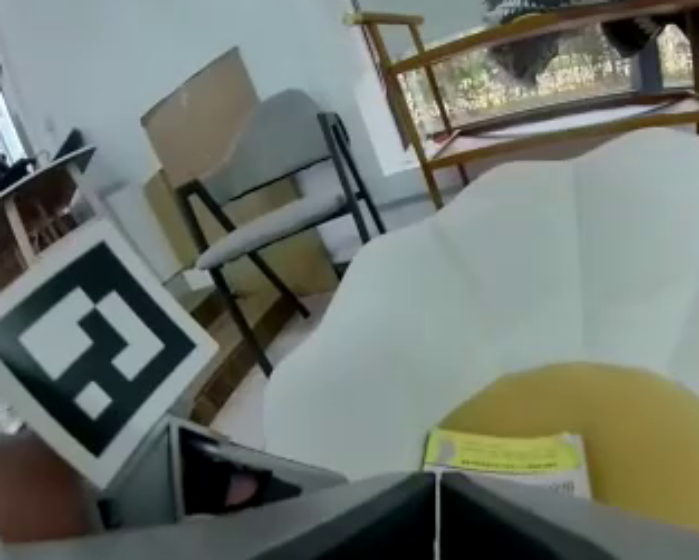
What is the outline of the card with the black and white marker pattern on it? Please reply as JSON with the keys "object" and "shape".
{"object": "marker card", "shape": "square"}
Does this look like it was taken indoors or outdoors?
Indoors, in a furnished room
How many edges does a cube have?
Twelve edges
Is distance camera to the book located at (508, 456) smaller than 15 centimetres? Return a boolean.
False
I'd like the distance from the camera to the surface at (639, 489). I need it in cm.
22.1 centimetres.
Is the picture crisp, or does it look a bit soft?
The picture looks rather soft and slightly blurry, with little fine detail.
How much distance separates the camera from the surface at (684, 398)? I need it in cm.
28.3 centimetres.
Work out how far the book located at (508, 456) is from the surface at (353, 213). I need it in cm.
65.0 centimetres.
